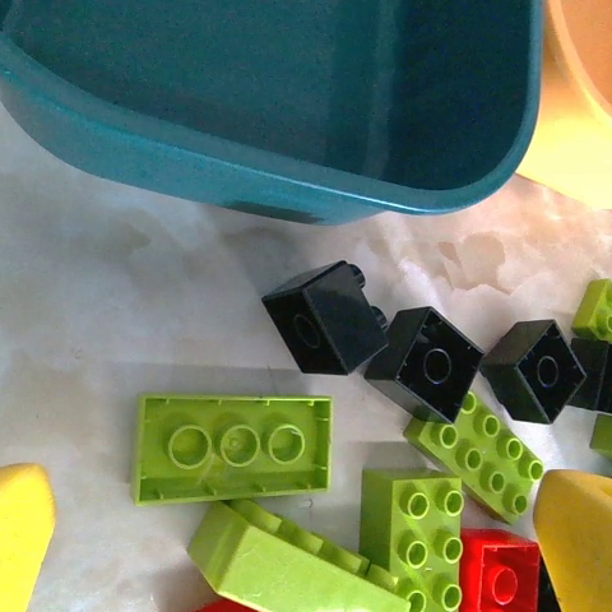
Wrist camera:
Input: Horizontally in the photo, is the path from the long lime-green brick near x=232, y=446 to the red brick near x=490, y=576 to the right or to the left?
[A] right
[B] left
Output: A
Input: Relative to the photo, should the red brick near x=490, y=576 be pushed down or up so it arrives at the long lime-green brick near x=232, y=446?
[A] up
[B] down
Output: A
